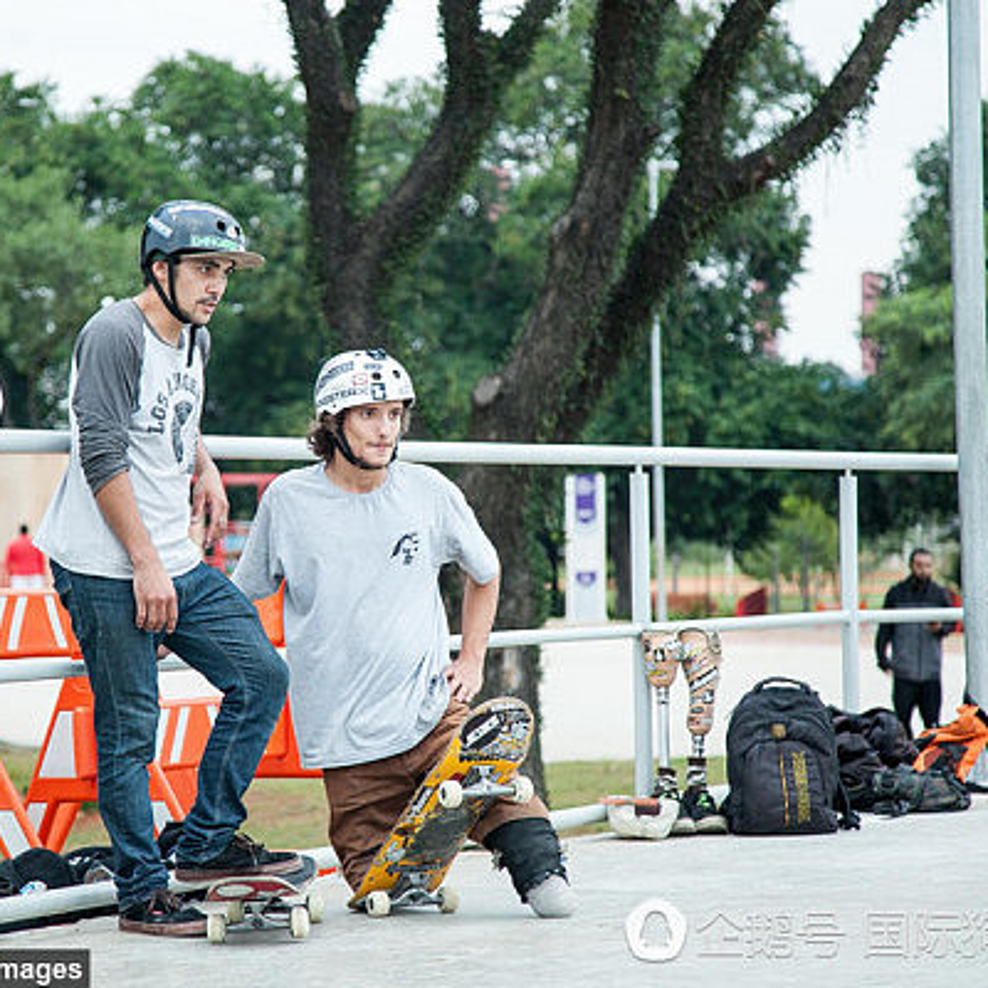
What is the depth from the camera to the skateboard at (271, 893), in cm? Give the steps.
Edge pixels: (204, 904), (322, 905)
Real size across the view ≈ 30.7 cm
Size in pixels = √((322 − 204)² + (905 − 904)²) = 118 px
Focal length ≈ 3680 px
Depth = focal length × real size ÷ size in pixels = 3680 × 30.7 ÷ 118 = 957.4 cm
